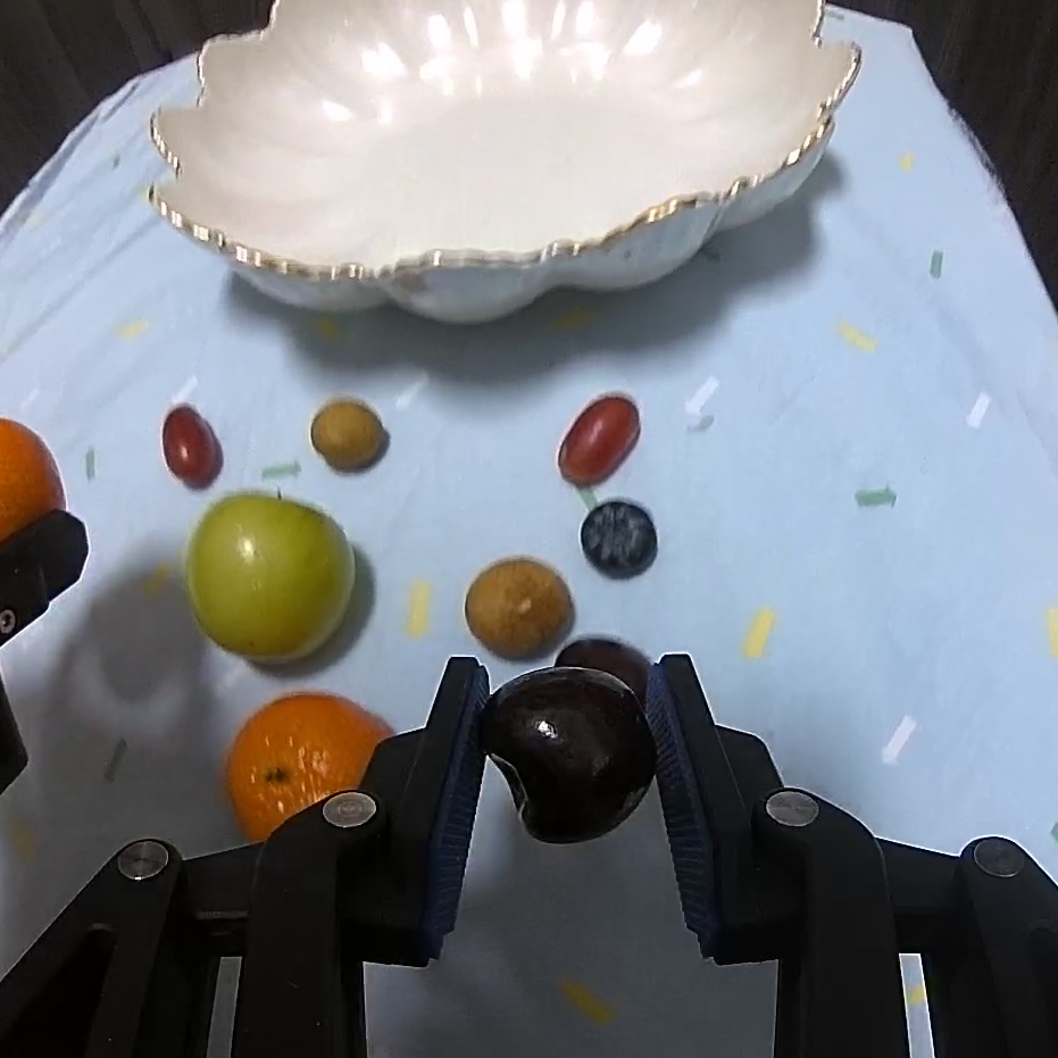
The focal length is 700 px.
1. In the OpenGL convention, where the camera looks down the negative z axis, which object has a z value nearer to zero, the blueberry or the dark cherry at (572, 755)?
the dark cherry
2. Which way does the white scalloped bowl at (285, 53) travel if it's shoved outward, away from the photo's middle, left or right?
left
3. Viewed upside down, would the dark cherry at (572, 755) look lower in the photo than the blueberry?
no
4. Ranked by vertical place in the image, with rank 1 nearest the top edge, which of the blueberry or the dark cherry at (572, 755) has the higher-numbered rank?
the dark cherry
5. From the camera's view, which side of the dark cherry at (572, 755) should I push, right or left, to slide it away from the green apple?
left
6. Which way would a fan aimed from the green apple at the blueberry push the air, left or right as seen by the camera?
right
